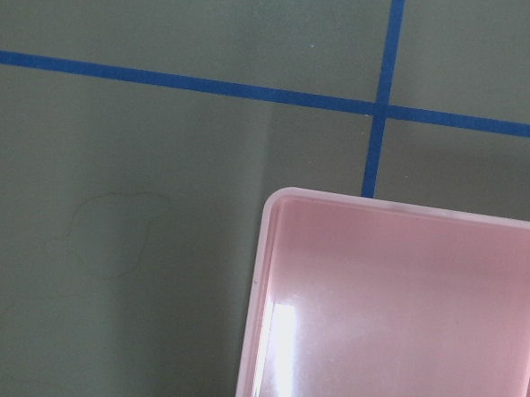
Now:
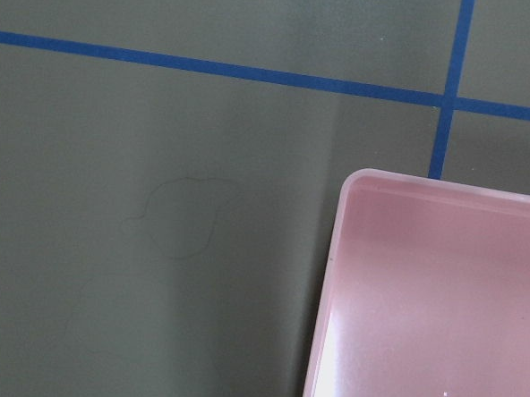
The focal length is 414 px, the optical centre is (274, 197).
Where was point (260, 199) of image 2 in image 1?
[193, 213]
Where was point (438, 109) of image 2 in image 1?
[370, 117]
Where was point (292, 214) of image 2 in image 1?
[227, 227]
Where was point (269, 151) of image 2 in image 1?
[201, 163]
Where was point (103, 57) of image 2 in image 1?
[18, 65]
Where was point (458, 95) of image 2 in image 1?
[390, 102]
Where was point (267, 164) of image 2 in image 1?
[199, 177]
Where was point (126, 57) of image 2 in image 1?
[43, 65]
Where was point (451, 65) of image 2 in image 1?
[382, 73]
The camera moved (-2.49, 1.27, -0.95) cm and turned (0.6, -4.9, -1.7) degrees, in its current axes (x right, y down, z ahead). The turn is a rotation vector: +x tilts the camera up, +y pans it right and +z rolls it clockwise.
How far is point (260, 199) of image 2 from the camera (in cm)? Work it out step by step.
Match in image 1: (193, 213)
Lens distortion: small
Corrected for the turn = (193, 213) rotated by (-0.6, 4.9, 1.7) degrees = (229, 215)
Disparity in x = 229 - 260 = -31 px
Pixels from centre = 229 - 274 = -45 px
Depth = (focal length × move right - pixels from centre × move ahead) / disparity = (414 × (-2.49) - (-45) × (-0.95)) / (-31) = (-1030.86 - 42.75) / (-31) = -1073.61 / (-31) = 34.6 cm
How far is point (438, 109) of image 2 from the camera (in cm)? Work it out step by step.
Match in image 1: (370, 117)
Lens distortion: small
Corrected for the turn = (370, 117) rotated by (-0.6, 4.9, 1.7) degrees = (410, 123)
Disparity in x = 410 - 438 = -28 px
Pixels from centre = 410 - 274 = 136 px
Depth = (focal length × move right - pixels from centre × move ahead) / disparity = (414 × (-2.49) - 136 × (-0.95)) / (-28) = (-1030.86 - (-129.2)) / (-28) = -901.66 / (-28) = 32.2 cm
